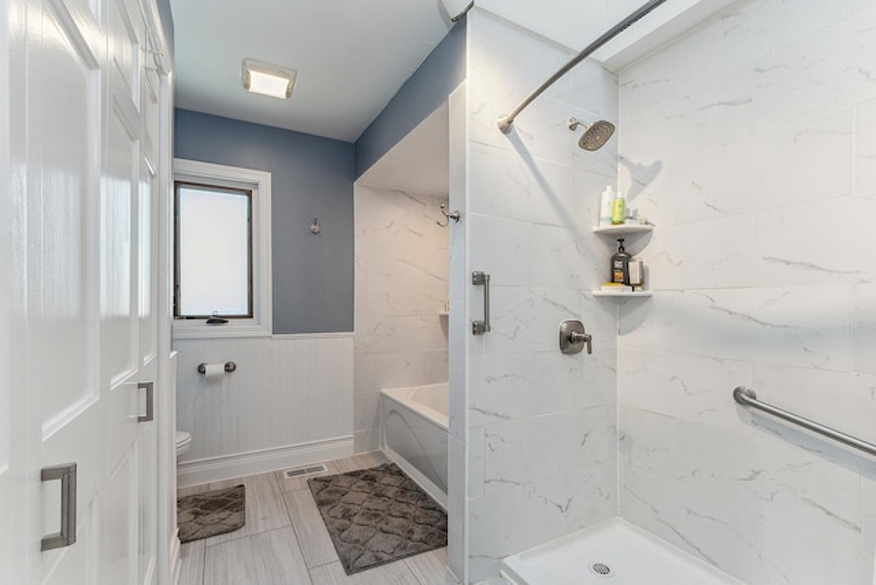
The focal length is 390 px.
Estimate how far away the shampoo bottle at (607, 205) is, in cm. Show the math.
Endpoints: (608, 185), (603, 225)
Real span ≈ 20.3 cm
Span in pixels = √((608 - 603)² + (225 - 185)²) = 40 px
Depth = focal length × real span / span in pixels = 390 × 20.3 / 40 = 197.9 cm
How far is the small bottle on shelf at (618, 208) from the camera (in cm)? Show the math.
Endpoints: (619, 192), (617, 225)
Real span ≈ 16.1 cm
Span in pixels = √((619 - 617)² + (225 - 192)²) = 33 px
Depth = focal length × real span / span in pixels = 390 × 16.1 / 33 = 190.3 cm
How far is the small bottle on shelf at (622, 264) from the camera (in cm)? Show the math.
Endpoints: (622, 237), (619, 284)
Real span ≈ 23.3 cm
Span in pixels = √((622 - 619)² + (284 - 237)²) = 47 px
Depth = focal length × real span / span in pixels = 390 × 23.3 / 47 = 193.3 cm
